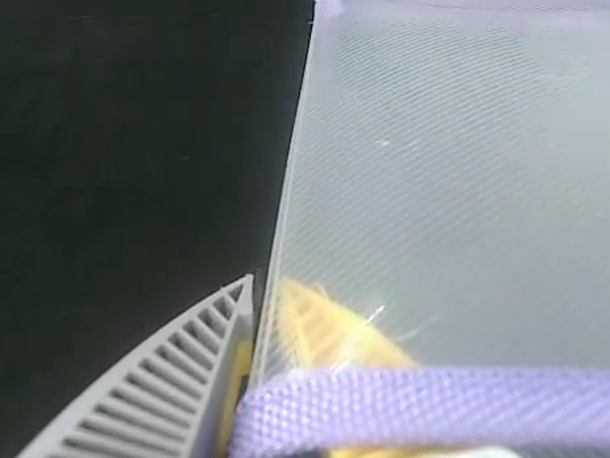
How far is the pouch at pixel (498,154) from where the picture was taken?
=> 21.5 centimetres
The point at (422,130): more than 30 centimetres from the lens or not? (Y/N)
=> N
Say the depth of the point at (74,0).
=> 24.0 centimetres
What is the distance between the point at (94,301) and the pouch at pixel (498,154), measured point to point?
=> 14.9 centimetres
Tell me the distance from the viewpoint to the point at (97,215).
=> 21.3 centimetres
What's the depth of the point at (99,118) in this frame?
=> 22.4 centimetres
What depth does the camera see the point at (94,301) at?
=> 20.4 centimetres
